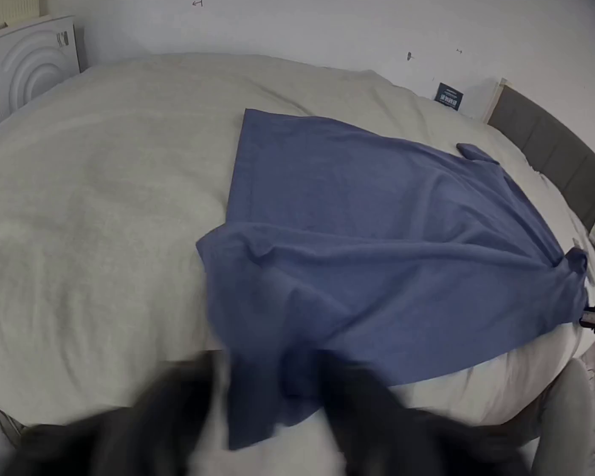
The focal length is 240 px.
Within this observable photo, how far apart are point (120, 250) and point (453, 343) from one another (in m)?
0.273

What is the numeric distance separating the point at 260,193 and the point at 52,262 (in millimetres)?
196

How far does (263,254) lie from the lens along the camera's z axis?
17.5 centimetres

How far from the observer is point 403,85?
995 mm

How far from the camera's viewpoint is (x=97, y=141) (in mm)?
229

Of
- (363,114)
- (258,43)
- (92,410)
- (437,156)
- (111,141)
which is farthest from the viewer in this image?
(258,43)

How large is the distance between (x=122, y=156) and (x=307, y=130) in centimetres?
23.7

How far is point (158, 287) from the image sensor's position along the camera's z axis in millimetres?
141

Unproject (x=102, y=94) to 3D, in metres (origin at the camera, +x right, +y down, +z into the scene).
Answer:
(-0.403, -0.318, 0.341)

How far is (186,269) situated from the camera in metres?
0.155

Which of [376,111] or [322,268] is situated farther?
[376,111]

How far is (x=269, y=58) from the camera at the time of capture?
0.781 meters

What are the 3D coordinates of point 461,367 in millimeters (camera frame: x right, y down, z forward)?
(141, 104, 155)

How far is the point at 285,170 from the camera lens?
0.251 meters

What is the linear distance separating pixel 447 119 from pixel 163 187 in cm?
87.8

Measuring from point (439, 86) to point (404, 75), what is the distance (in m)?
0.217

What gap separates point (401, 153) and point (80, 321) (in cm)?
39.8

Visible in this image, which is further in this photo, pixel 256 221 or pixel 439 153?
pixel 439 153

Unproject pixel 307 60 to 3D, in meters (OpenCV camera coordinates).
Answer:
(0.073, -0.800, 0.910)

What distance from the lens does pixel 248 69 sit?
1.787 feet

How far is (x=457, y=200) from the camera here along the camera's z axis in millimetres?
260

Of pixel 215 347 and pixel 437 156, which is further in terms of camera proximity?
pixel 437 156

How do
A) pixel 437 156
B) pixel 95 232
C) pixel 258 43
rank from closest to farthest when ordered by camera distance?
1. pixel 95 232
2. pixel 437 156
3. pixel 258 43
